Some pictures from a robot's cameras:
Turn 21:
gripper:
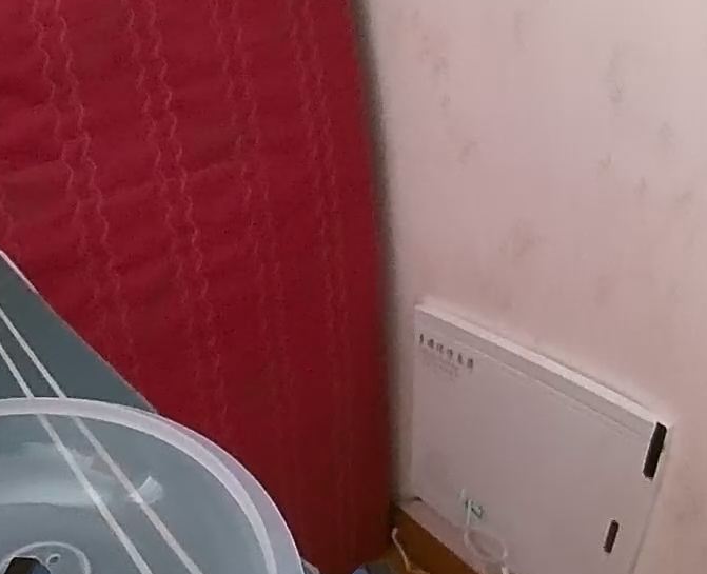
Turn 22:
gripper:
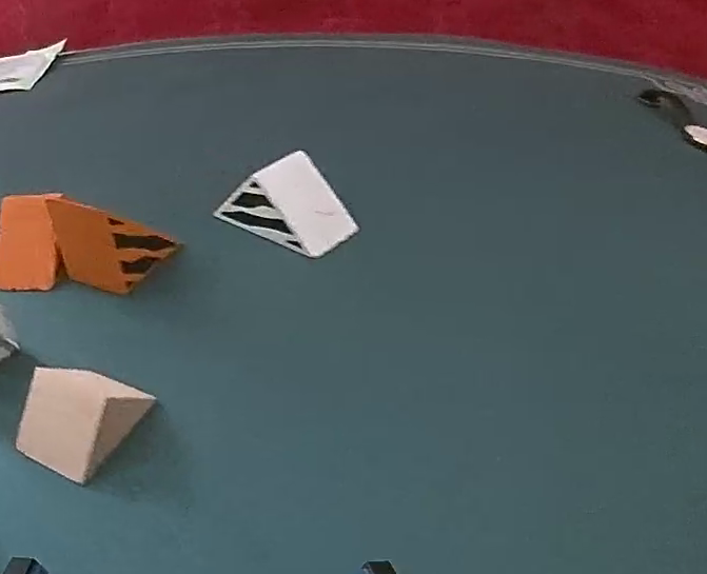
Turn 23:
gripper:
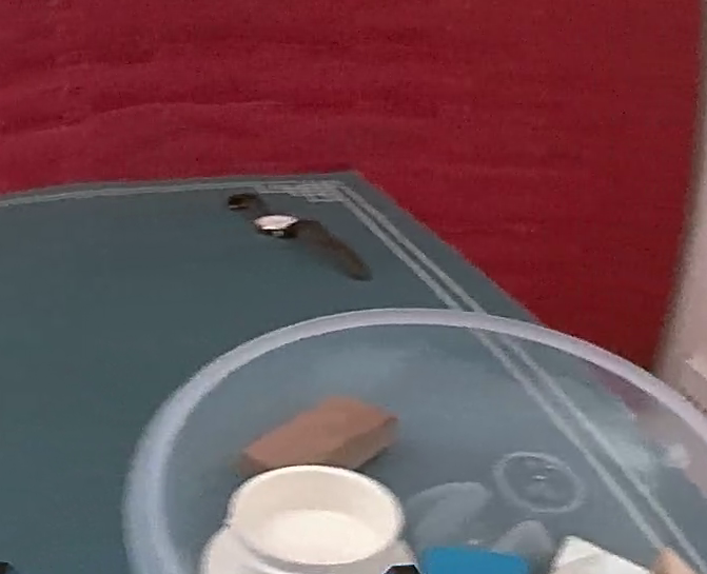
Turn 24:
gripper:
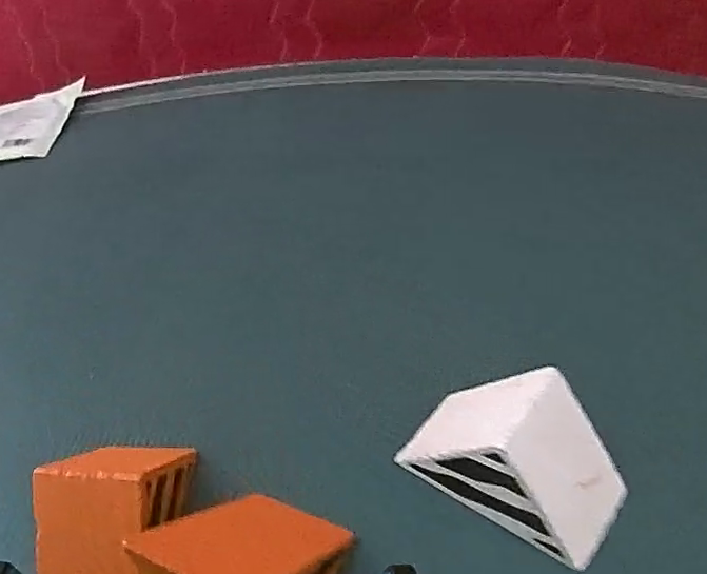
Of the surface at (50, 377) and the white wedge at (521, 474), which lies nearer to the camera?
white wedge at (521, 474)
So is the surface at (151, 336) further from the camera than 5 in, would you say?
Yes.
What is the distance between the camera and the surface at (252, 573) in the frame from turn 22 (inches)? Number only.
5.7
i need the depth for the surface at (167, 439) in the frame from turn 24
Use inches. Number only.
7.0
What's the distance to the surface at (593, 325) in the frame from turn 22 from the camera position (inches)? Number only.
9.0
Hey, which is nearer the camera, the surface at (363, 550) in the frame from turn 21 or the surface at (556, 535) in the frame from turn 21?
surface at (556, 535) in the frame from turn 21
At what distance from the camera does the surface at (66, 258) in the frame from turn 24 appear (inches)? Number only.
10.3
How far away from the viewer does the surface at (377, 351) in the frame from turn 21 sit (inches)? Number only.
36.9
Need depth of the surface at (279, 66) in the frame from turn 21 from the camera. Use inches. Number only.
28.9
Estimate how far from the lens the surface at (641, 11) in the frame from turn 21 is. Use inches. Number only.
20.5
